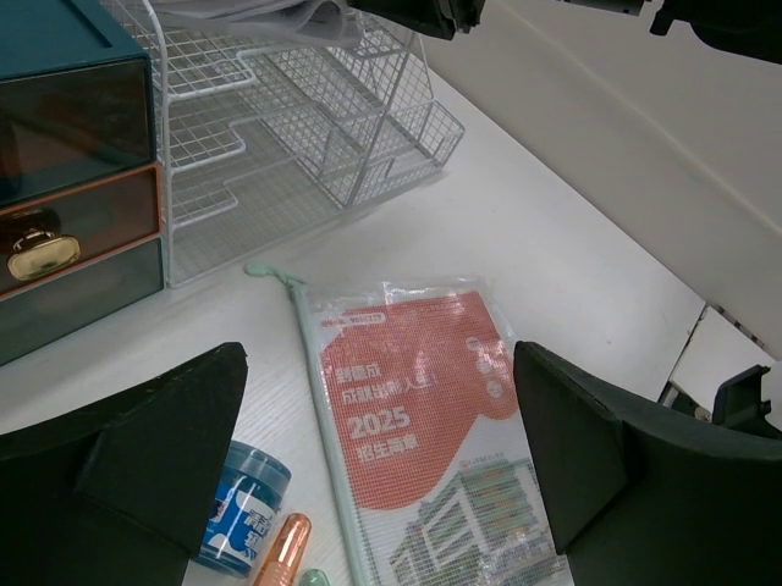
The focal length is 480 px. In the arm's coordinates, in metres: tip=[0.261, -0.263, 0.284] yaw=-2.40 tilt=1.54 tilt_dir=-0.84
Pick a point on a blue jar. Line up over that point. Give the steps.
Blue jar: pixel (253, 481)
Going straight down, the gripper lands at: (271, 530)
Gap right in the picture ≈ -0.021 m
Gap up in the picture ≈ 0.019 m
Picture right, in the arm's axes = (cos(yaw), sin(yaw)) = (cos(-2.40), sin(-2.40)) = (-0.737, -0.675)
Picture up, in the arm's axes = (-sin(yaw), cos(yaw)) = (0.675, -0.737)
Move = gap right · picture right + gap up · picture up = -0.021 · (-0.737, -0.675) + 0.019 · (0.675, -0.737) = (0.028, 0.000) m
Target = tip + move = (0.261, -0.263) + (0.028, 0.000) = (0.289, -0.263) m
Distance to move = √(0.028² + 0.000²) = 0.028 m
Lined up to begin with (within 0.02 m)? 0.028 ≥ 0.02, so no
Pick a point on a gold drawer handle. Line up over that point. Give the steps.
Gold drawer handle: pixel (42, 253)
Going straight down, the gripper lands at: (271, 530)
Gap right in the picture ≈ -0.170 m
Gap up in the picture ≈ 0.121 m
Picture right, in the arm's axes = (cos(yaw), sin(yaw)) = (cos(-2.40), sin(-2.40)) = (-0.737, -0.675)
Picture up, in the arm's axes = (-sin(yaw), cos(yaw)) = (0.675, -0.737)
Move = gap right · picture right + gap up · picture up = -0.170 · (-0.737, -0.675) + 0.121 · (0.675, -0.737) = (0.207, 0.026) m
Target = tip + move = (0.261, -0.263) + (0.207, 0.026) = (0.468, -0.237) m
Distance to move = √(0.207² + 0.026²) = 0.209 m
Lined up to begin with (within 0.02 m)? 0.209 ≥ 0.02, so no
